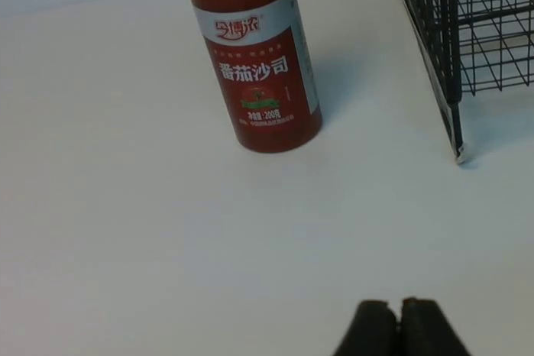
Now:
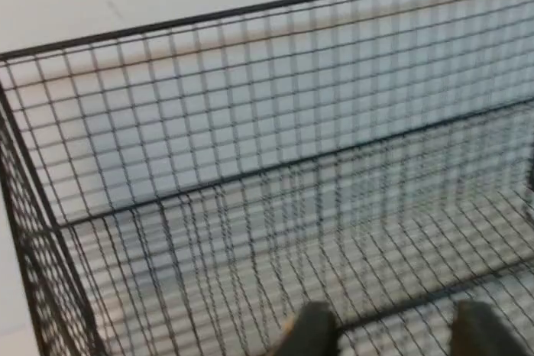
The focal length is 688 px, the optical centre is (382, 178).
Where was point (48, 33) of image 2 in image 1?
out of view
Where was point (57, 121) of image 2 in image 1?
out of view
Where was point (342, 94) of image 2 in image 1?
out of view
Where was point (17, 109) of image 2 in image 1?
out of view
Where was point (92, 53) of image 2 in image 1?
out of view
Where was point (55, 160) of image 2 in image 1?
out of view
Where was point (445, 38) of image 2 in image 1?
out of view
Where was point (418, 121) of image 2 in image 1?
out of view
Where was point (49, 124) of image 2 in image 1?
out of view
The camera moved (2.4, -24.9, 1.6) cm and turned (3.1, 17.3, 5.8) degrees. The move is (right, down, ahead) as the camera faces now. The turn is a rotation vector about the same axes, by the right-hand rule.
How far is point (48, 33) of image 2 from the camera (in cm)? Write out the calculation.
In image 1: out of view, so can't triangulate
Depth ≈ 38.2 cm
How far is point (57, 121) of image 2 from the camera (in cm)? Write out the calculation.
In image 1: out of view, so can't triangulate
Depth ≈ 40.8 cm
